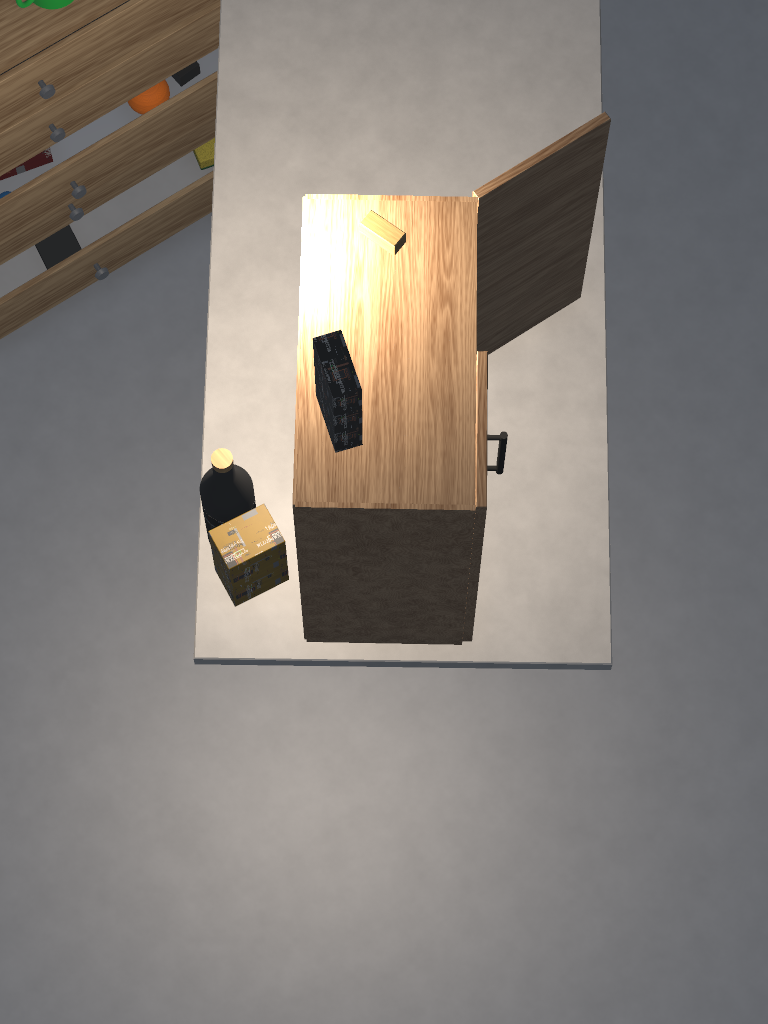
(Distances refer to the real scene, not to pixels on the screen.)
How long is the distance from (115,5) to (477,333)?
37.05 inches

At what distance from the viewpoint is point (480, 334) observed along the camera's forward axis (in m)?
3.832

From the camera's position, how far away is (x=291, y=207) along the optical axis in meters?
4.017

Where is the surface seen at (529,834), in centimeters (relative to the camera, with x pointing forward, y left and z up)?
(456.6, -25.6, -56.8)

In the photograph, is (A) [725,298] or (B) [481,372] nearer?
(B) [481,372]

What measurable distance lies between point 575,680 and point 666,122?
1153 millimetres

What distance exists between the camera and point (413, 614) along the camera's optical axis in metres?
3.642

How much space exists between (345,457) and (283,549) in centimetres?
43.1

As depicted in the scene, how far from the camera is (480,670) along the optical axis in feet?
15.325

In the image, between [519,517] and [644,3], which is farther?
[644,3]

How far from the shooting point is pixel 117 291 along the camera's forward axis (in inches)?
194.18

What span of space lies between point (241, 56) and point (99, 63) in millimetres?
377

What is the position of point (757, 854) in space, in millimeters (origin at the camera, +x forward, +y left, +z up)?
(4555, -656, -601)

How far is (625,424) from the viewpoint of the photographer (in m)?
4.839

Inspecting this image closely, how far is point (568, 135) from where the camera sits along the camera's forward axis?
11.260ft

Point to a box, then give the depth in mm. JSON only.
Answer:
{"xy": [249, 555], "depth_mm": 3639}

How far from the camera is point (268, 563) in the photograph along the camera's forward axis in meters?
3.695

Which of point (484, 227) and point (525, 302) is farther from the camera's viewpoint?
point (525, 302)
